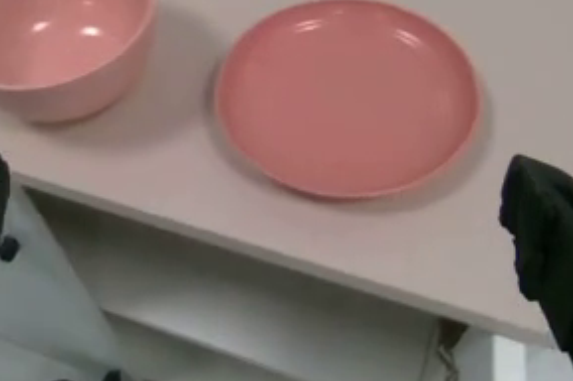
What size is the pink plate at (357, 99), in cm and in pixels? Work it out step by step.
True size ≈ 16.1 cm
Edge pixels: (215, 99), (480, 99)
Apparent size = 480 - 215 = 265 px
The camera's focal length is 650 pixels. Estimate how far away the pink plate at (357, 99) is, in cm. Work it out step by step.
Distance from the camera = focal length × true size / apparent size = 650 × 16.1 / 265 = 39.5 cm
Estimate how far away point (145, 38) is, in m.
0.407
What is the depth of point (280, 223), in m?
0.373
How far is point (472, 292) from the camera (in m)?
0.339
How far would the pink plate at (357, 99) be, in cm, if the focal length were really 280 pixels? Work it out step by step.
Distance from the camera = focal length × true size / apparent size = 280 × 16.1 / 265 = 17.0 cm
